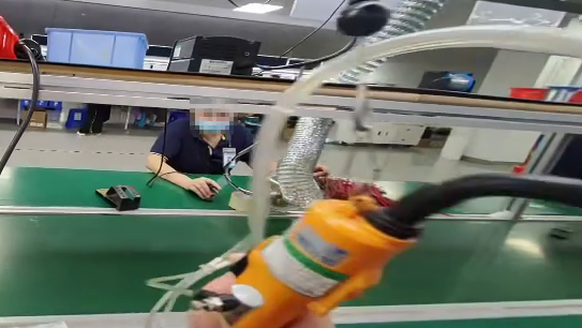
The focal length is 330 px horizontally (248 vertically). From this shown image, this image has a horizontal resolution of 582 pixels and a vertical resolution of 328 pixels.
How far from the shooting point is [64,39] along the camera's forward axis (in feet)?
1.141

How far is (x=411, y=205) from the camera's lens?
0.200 m

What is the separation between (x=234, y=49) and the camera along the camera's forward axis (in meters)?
0.658

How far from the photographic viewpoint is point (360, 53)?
31.4cm

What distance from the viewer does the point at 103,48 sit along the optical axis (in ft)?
1.208
